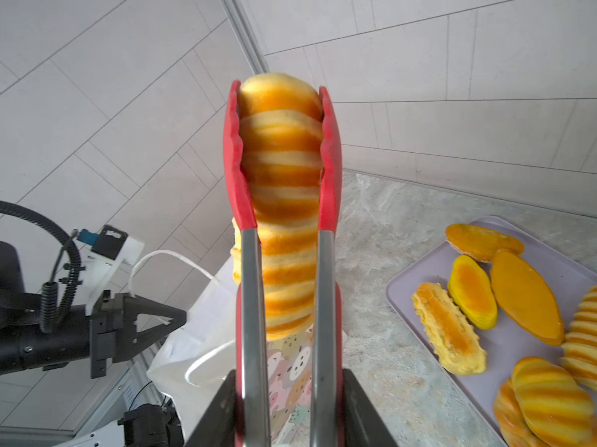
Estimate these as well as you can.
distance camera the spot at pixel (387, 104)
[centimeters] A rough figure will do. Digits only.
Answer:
59
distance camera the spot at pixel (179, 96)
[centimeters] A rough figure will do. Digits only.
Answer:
62
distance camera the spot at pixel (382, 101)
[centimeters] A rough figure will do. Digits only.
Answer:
59
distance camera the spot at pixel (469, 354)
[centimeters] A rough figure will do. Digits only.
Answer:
37
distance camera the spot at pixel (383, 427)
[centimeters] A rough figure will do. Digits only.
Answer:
6
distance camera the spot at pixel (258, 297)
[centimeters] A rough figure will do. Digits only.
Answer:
8
